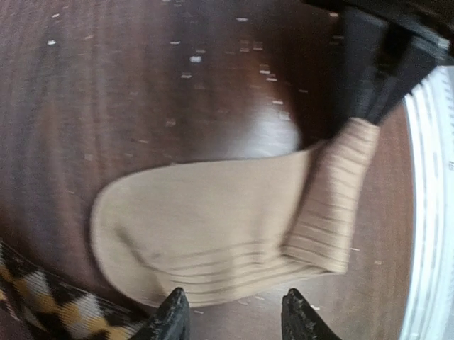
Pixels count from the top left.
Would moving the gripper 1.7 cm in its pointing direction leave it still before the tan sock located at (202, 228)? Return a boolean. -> true
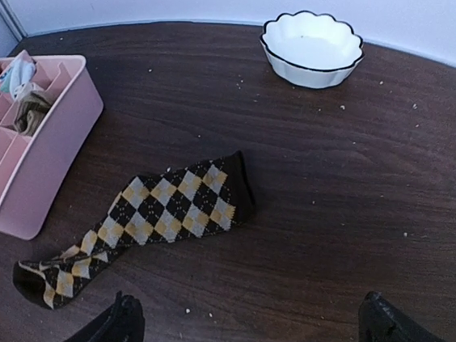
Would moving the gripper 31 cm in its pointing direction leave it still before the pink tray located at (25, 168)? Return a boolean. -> false
